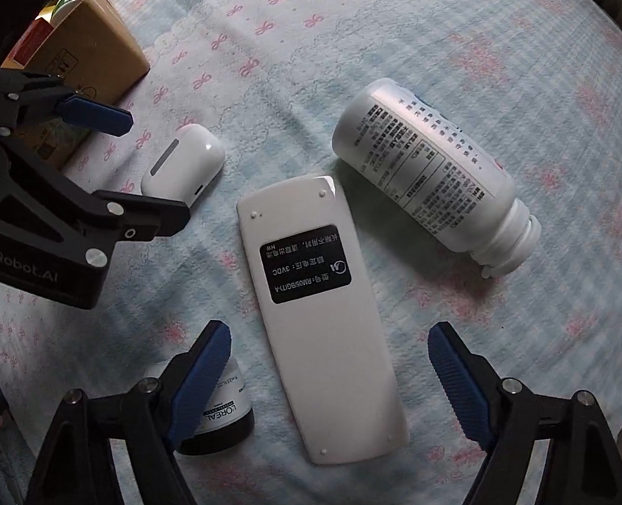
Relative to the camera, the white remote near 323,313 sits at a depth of 13.3cm.
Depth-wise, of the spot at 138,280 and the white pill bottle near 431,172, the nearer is the white pill bottle near 431,172.
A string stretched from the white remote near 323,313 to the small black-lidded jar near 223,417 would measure 6.9cm.
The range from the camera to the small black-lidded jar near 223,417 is 11.4cm.
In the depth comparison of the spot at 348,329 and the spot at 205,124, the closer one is the spot at 348,329.
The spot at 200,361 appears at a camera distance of 8.6cm.
